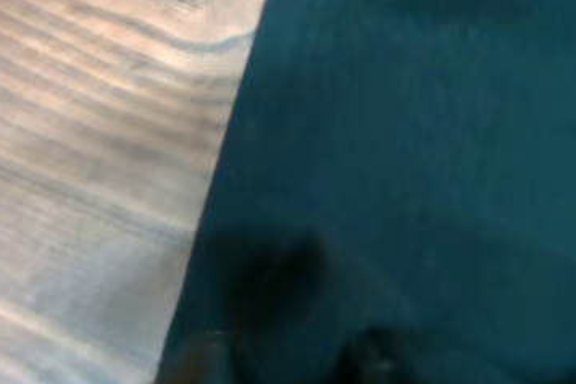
end effector lateral offset to the garment located at (507,212) (cm; count right as positive) ... 7
axial distance tip to the garment located at (507,212) (cm) ... 7
